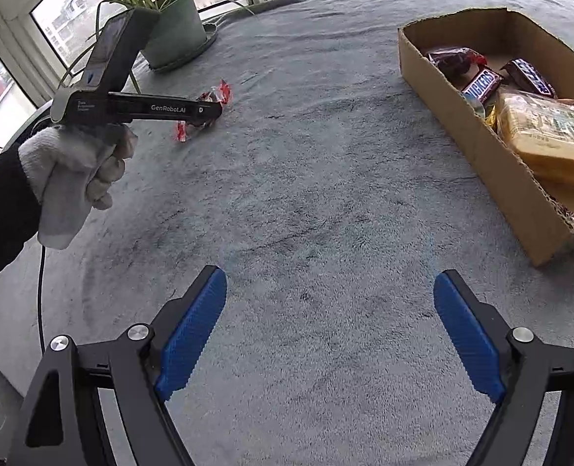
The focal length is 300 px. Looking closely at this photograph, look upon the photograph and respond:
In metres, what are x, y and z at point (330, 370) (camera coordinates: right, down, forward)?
(0.027, 0.094, 0.191)

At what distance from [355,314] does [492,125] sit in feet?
0.619

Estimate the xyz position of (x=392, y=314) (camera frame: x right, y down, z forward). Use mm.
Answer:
(70, 57, 194)

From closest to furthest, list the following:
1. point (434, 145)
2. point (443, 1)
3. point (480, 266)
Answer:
point (480, 266)
point (434, 145)
point (443, 1)

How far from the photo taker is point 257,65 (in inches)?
14.92

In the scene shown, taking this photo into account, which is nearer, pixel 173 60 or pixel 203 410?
pixel 203 410

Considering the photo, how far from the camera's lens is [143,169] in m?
0.351

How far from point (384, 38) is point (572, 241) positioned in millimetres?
347

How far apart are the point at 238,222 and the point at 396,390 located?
0.607 feet

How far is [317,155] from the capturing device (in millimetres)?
273

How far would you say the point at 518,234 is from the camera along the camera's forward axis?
175 mm

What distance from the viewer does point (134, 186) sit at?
1.122 ft

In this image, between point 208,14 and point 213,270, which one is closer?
point 213,270

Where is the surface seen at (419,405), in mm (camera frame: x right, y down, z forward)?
(80, 116, 161)

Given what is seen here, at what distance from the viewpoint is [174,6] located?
367mm

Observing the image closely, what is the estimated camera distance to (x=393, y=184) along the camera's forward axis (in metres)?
0.235

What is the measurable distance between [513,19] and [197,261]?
435 millimetres

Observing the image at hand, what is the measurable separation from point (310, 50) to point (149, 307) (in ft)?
1.213

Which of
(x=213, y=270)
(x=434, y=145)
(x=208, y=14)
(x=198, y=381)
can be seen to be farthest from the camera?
(x=208, y=14)

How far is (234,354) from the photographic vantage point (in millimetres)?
216

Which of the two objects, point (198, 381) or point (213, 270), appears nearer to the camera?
point (213, 270)

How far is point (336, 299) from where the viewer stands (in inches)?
8.31

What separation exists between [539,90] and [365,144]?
19.7 cm
